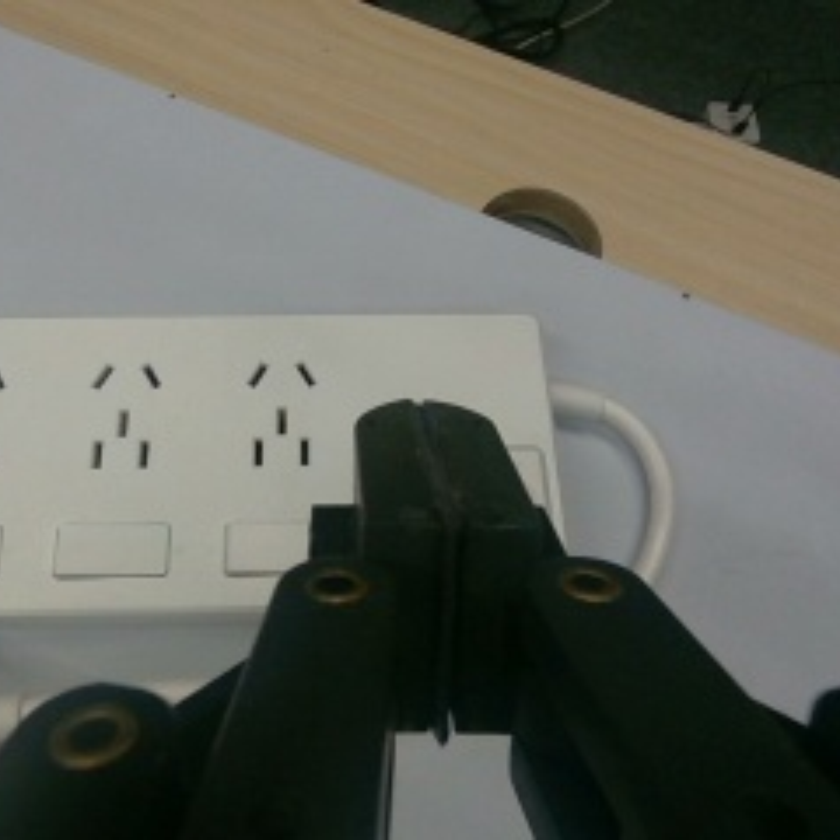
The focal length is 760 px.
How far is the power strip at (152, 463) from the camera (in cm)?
21.7
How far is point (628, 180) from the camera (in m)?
0.302
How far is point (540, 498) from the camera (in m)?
0.203
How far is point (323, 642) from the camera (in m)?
0.066
